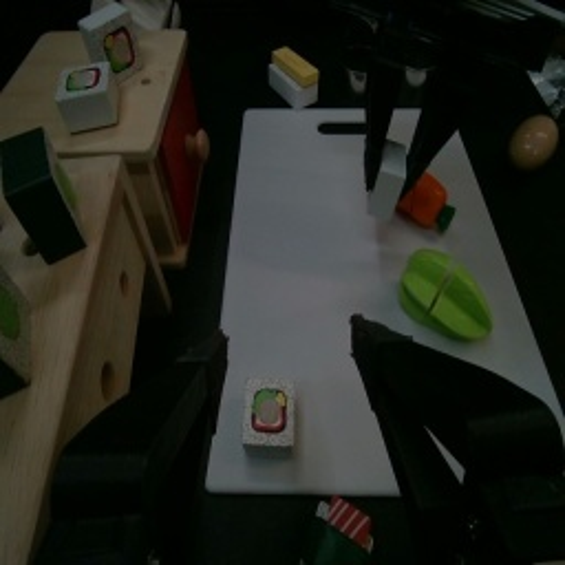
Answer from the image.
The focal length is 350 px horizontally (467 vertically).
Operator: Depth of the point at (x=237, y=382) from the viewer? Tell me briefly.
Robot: Approximately 11.0 inches.
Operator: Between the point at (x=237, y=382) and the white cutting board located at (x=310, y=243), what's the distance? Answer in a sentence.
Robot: My estimate is 5.0 inches.
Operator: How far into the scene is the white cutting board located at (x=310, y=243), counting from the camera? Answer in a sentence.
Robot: It's about 13.6 inches away.
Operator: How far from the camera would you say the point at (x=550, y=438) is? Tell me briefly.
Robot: 2.4 inches from the camera.
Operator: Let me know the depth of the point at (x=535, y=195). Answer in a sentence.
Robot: That's 15.1 inches.
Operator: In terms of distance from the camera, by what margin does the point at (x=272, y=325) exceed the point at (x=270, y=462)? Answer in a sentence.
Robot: The point at (x=272, y=325) sits 2.1 inches further back.
